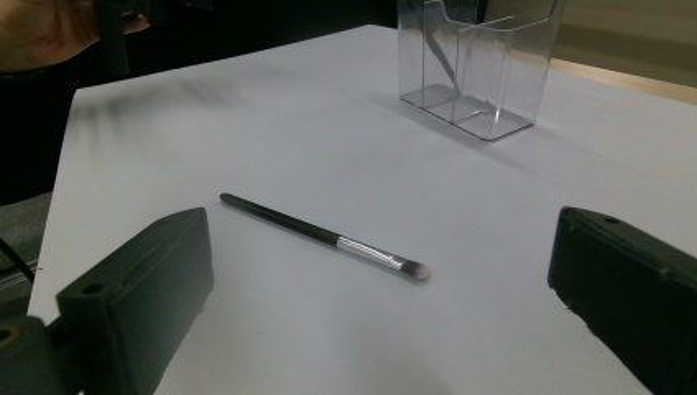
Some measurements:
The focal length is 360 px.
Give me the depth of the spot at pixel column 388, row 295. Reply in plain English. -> Approximately 178 mm.
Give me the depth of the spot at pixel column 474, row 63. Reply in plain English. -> Approximately 265 mm.
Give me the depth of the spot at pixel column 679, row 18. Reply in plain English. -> Approximately 1043 mm.
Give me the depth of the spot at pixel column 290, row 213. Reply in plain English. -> Approximately 237 mm.
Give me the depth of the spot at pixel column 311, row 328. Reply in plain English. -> Approximately 167 mm.
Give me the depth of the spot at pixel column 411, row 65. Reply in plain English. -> Approximately 332 mm.
